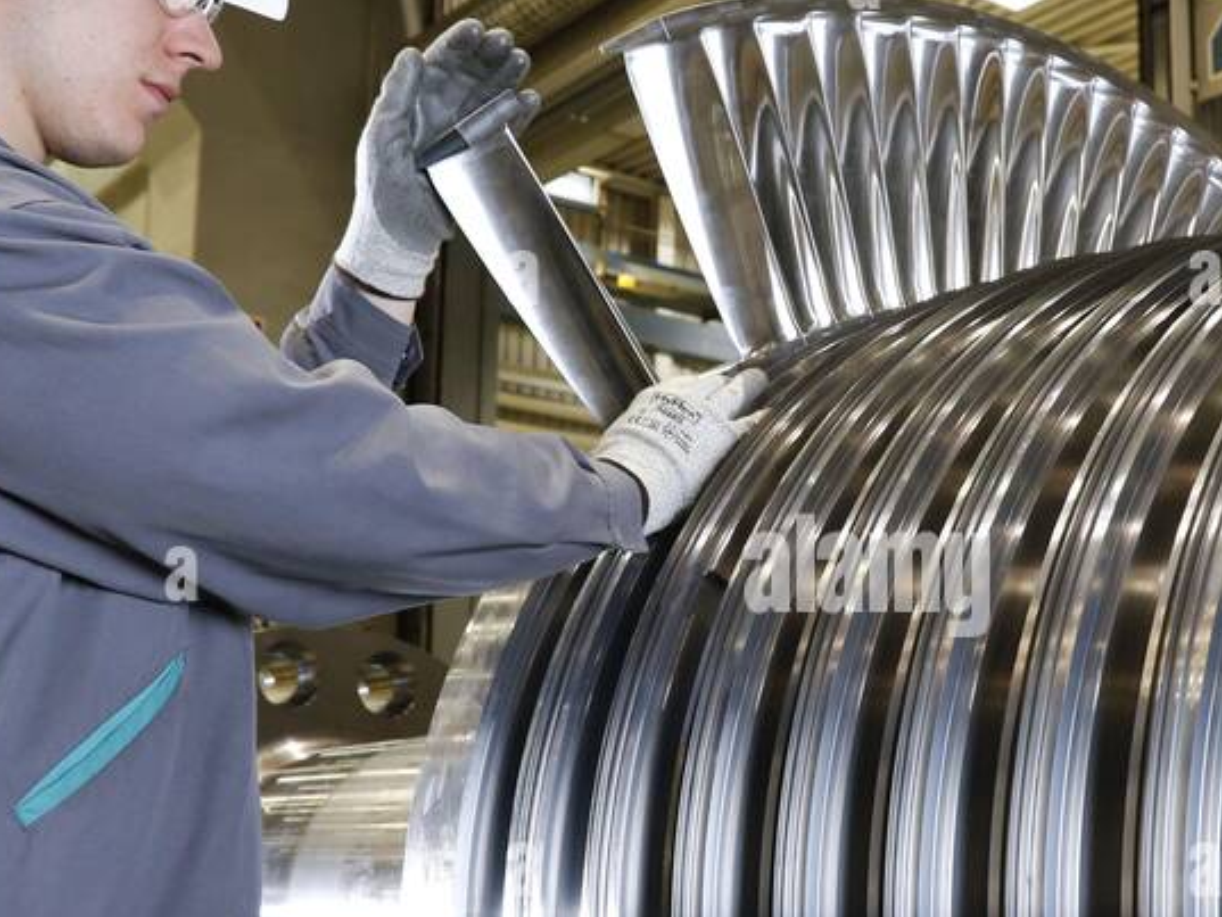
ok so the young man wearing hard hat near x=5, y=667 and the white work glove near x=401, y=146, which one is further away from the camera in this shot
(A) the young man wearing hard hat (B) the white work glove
B
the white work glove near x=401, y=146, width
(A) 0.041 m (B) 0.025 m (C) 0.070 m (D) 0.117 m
D
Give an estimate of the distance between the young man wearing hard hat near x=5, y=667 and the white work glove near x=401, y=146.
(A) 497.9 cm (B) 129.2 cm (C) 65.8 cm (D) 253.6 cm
C
